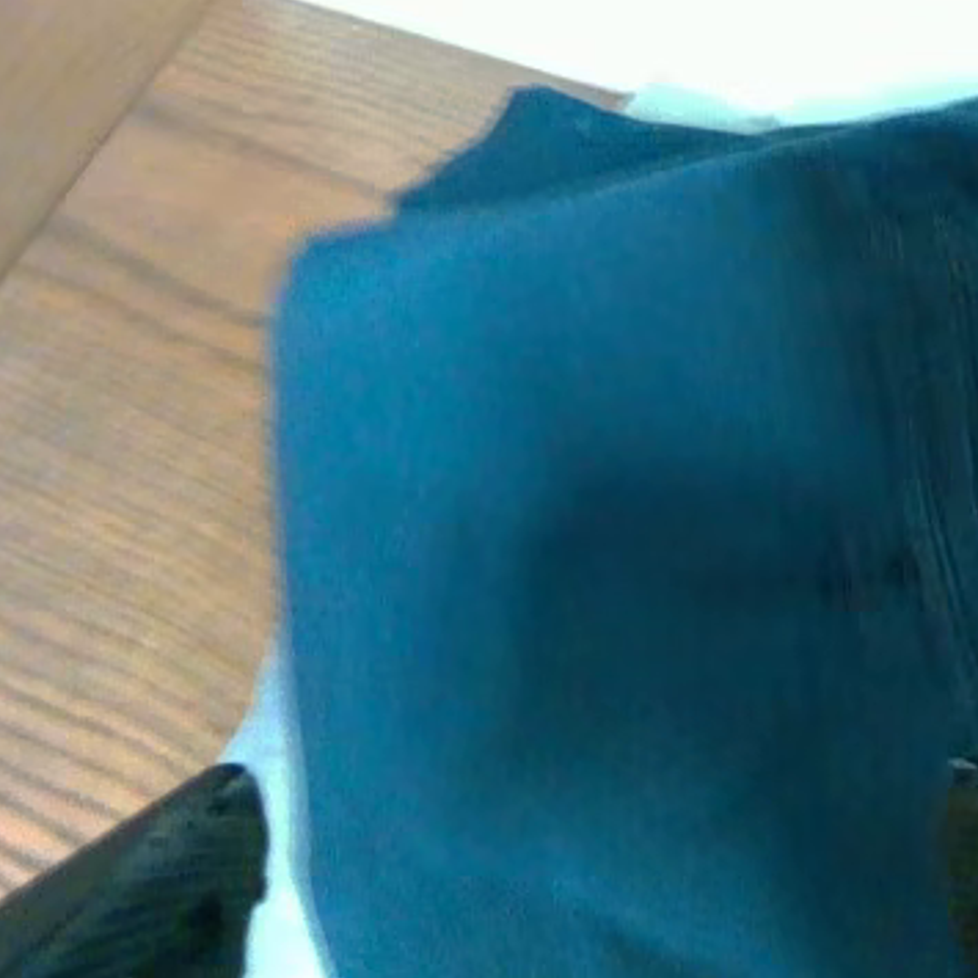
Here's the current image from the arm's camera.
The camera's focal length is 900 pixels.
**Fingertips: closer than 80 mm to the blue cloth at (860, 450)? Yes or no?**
no

